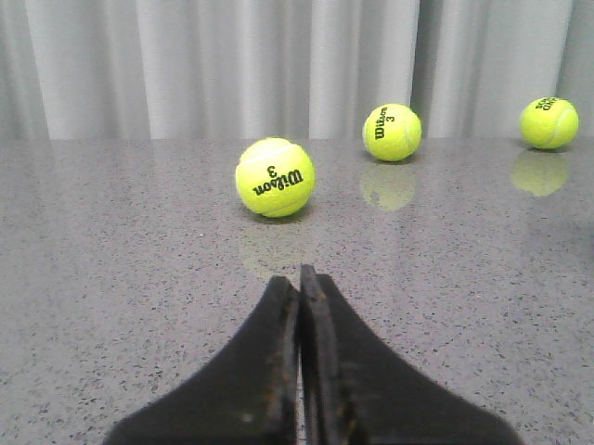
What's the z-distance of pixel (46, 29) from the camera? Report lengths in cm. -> 59.1 cm
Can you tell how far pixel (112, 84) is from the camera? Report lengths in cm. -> 64.1 cm
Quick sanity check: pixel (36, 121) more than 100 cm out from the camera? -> No
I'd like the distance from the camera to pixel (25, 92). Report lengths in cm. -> 63.5 cm
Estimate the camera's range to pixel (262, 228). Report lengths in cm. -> 37.3 cm
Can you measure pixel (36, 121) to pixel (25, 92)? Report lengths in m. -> 0.042 m
